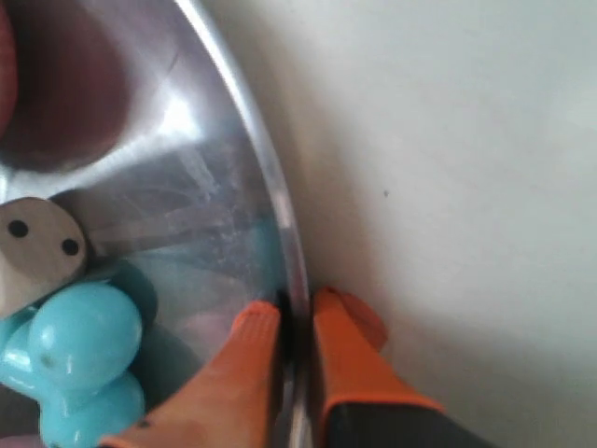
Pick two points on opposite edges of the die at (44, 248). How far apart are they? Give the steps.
True size ≈ 2.7 cm
Edge pixels: (44, 200), (44, 296)
Size in pixels = 296 - 200 = 96 px
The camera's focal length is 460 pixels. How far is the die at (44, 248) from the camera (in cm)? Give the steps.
Distance = focal length · true size / size in pixels = 460 · 2.7 / 96 = 12.9 cm
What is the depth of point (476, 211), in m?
0.10
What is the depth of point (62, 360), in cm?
11.4
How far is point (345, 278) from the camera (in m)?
0.11
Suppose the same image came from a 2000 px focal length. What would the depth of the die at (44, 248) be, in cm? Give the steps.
Distance = focal length · true size / size in pixels = 2000 · 2.7 / 96 = 56.2 cm
